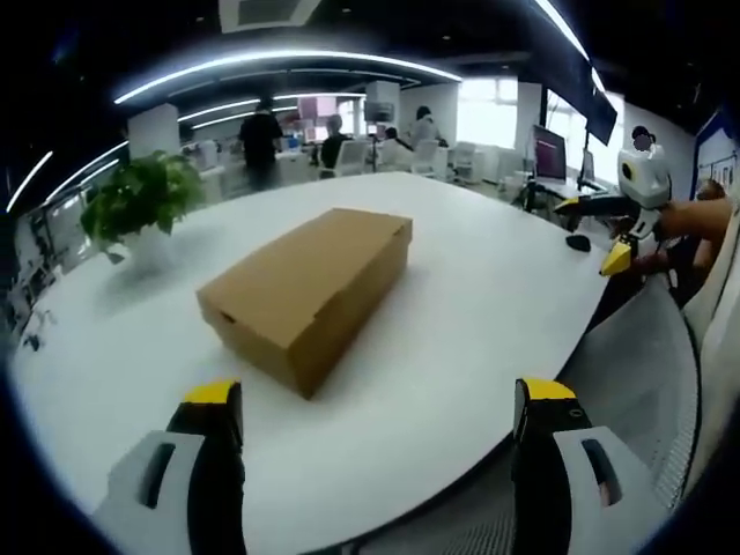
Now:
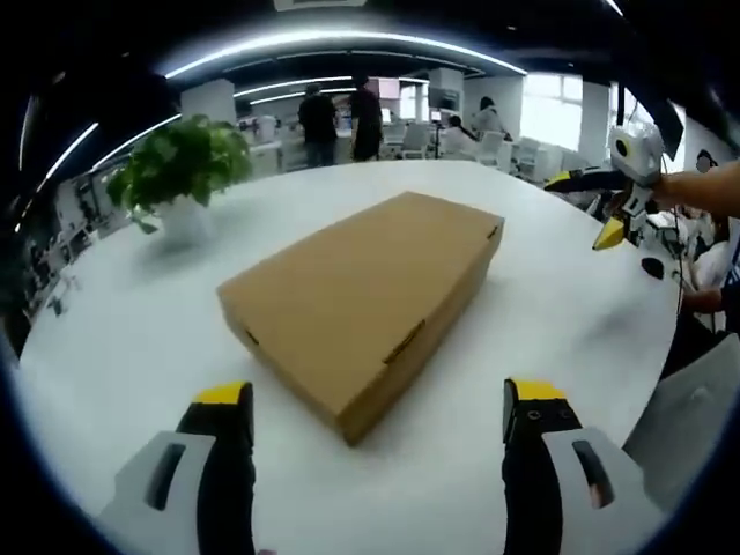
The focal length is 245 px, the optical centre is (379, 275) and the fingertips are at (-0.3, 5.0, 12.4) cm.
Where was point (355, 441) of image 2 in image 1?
[310, 393]
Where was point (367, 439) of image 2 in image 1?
[319, 392]
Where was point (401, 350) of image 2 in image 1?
[326, 312]
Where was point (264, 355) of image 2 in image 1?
[237, 329]
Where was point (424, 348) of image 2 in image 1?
[351, 314]
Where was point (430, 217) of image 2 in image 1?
[351, 226]
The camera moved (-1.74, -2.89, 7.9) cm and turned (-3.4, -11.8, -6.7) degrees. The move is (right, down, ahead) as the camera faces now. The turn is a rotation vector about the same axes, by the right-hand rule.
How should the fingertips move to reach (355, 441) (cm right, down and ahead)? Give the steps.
Same point in image 1: (310, 393)
Lens distortion: too large to triangulate
Estimated depth ~ 15.7 cm
Right of the camera ~ -1.8 cm
Down from the camera ~ 12.7 cm
From the fingertips = (right, down, depth) - fingertips = (-1.8, 12.7, 15.7) - (-0.3, 5.0, 12.4) = (-1.5, 7.7, 3.3) cm
Between the fingers? no
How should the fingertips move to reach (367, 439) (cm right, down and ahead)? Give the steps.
Same point in image 1: (319, 392)
Lens distortion: too large to triangulate
Estimated depth ~ 16.4 cm
Right of the camera ~ -1.0 cm
Down from the camera ~ 13.1 cm
From the fingertips = (right, down, depth) - fingertips = (-1.0, 13.1, 16.4) - (-0.3, 5.0, 12.4) = (-0.7, 8.1, 4.0) cm
Between the fingers? no
